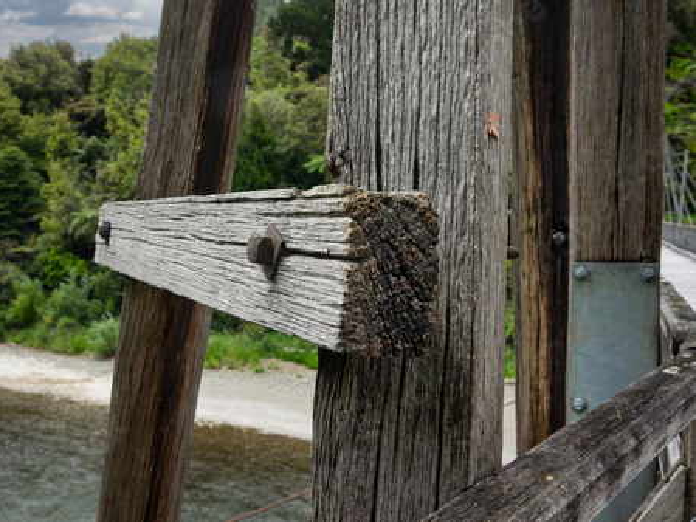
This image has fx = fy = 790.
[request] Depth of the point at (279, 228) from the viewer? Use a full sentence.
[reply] The point at (279, 228) appears at a camera distance of 106.6 cm.
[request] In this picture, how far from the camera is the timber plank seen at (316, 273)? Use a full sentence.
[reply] The distance from the camera to the timber plank seen at (316, 273) comes out to 100.9 cm.
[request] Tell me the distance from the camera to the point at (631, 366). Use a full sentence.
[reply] Along the camera's viewing axis, the point at (631, 366) is 184.5 cm out.
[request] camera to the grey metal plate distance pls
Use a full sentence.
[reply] The grey metal plate lies at roughly 185.6 cm from the camera.
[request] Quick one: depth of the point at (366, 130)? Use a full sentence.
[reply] The camera is separated from the point at (366, 130) by 113.5 cm.
